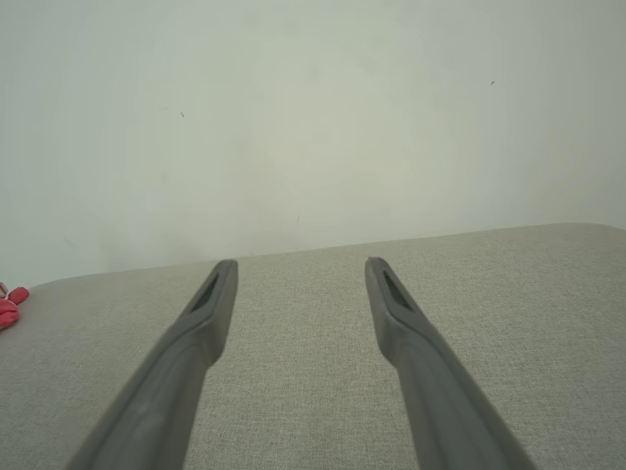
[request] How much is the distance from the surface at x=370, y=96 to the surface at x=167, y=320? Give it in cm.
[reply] 49.8 centimeters
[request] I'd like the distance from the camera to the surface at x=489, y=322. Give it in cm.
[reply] 27.8 centimeters
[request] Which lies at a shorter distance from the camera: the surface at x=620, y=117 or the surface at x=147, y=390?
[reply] The surface at x=147, y=390
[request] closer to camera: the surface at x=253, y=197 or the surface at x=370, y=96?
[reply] The surface at x=370, y=96
